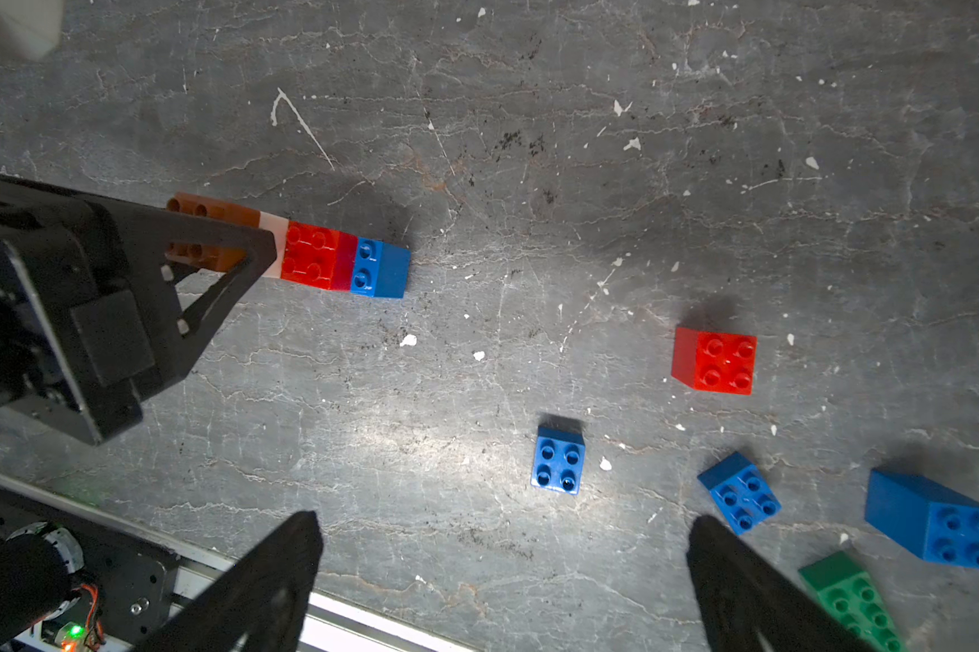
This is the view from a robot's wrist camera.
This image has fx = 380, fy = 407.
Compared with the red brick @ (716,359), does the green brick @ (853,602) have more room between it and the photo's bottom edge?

no

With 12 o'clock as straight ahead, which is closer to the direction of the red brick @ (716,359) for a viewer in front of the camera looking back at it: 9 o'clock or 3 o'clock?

9 o'clock

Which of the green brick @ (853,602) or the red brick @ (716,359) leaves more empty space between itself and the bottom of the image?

the red brick

